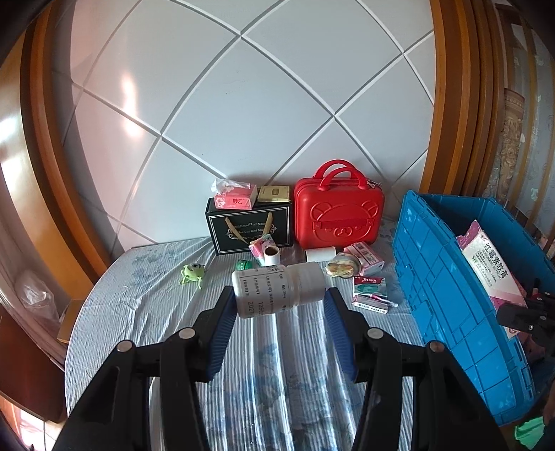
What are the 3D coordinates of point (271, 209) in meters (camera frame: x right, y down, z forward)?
(-0.019, -0.051, 0.692)

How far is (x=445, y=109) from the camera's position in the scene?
565 millimetres

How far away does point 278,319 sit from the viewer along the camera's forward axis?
551 mm

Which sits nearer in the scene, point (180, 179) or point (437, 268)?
point (437, 268)

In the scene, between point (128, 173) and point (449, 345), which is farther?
point (128, 173)

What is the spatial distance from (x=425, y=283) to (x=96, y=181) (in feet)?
3.724

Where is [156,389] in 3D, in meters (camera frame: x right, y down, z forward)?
(-0.301, 0.399, 0.360)

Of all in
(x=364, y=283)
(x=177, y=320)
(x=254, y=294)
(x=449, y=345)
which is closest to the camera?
(x=254, y=294)

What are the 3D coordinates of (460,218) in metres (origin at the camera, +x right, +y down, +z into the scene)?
(0.584, -0.030, 0.514)

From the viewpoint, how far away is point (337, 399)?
0.357 metres

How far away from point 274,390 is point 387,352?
0.462 metres

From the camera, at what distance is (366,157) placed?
78.5cm

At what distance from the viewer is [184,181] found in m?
0.731

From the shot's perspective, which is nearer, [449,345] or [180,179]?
[449,345]

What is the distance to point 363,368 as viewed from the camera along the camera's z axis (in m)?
0.061

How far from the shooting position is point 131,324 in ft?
1.702

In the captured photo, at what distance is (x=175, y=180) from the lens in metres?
0.723

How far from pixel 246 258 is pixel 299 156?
40.7 cm

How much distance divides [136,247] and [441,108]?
1.405 meters

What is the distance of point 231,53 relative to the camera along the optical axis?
512 mm

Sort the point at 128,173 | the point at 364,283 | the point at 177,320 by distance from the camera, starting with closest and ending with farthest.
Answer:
the point at 177,320 < the point at 364,283 < the point at 128,173

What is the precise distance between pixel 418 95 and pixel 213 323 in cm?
100.5
